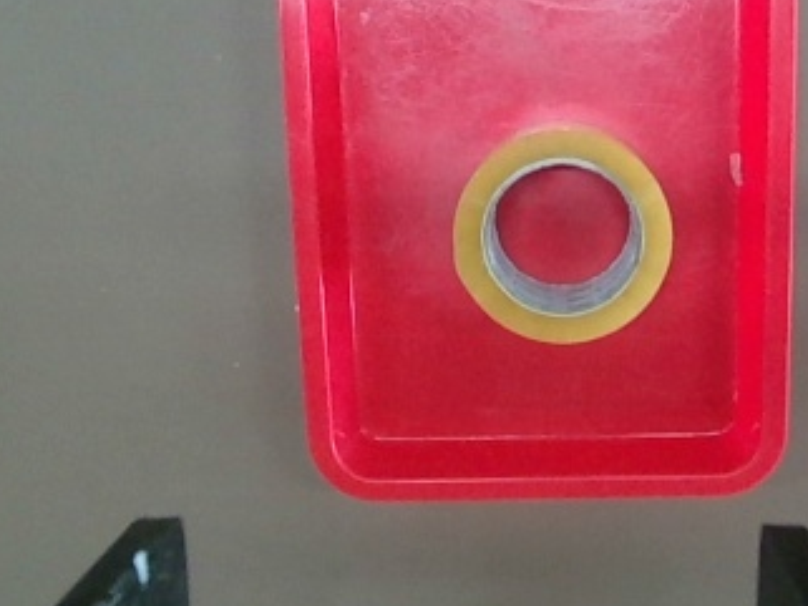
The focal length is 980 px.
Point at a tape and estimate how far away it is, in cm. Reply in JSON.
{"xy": [560, 315], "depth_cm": 50.6}
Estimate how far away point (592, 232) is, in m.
0.549
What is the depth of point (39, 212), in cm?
55.1
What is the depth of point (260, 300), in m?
0.558
